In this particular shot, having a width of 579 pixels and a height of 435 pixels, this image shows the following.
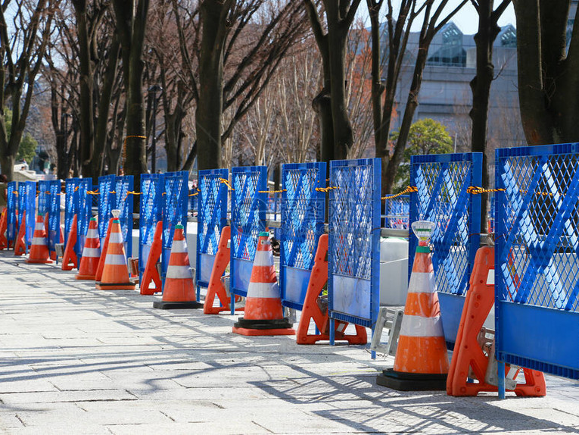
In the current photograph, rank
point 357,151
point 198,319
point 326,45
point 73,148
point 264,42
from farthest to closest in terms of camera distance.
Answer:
point 73,148
point 357,151
point 264,42
point 326,45
point 198,319

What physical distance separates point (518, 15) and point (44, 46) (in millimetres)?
21113

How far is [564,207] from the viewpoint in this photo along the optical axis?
19.3 feet

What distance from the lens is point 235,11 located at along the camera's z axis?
20.9 metres

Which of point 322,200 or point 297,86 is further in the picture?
point 297,86

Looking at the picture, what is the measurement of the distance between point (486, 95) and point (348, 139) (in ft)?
8.68

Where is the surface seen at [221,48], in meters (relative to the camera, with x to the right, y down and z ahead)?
(-1.34, -3.31, 18.24)

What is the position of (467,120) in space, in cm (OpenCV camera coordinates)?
(1229, -667, 6404)

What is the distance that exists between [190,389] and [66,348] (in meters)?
2.23

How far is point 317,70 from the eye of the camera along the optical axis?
122ft

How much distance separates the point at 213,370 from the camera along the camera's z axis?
7552 millimetres

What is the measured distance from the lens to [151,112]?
1574 inches

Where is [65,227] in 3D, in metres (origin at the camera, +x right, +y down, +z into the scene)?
(-4.68, 0.21, 19.40)

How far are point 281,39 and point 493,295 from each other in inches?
646

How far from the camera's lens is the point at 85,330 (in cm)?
979

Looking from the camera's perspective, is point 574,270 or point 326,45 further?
point 326,45

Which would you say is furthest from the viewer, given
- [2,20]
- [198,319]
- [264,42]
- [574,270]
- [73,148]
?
[73,148]

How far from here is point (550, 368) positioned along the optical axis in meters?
6.01

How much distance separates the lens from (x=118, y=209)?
51.1 ft

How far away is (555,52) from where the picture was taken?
10549 millimetres

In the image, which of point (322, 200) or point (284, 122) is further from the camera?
point (284, 122)

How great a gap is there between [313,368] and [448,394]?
144 centimetres

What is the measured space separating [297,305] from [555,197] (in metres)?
4.07
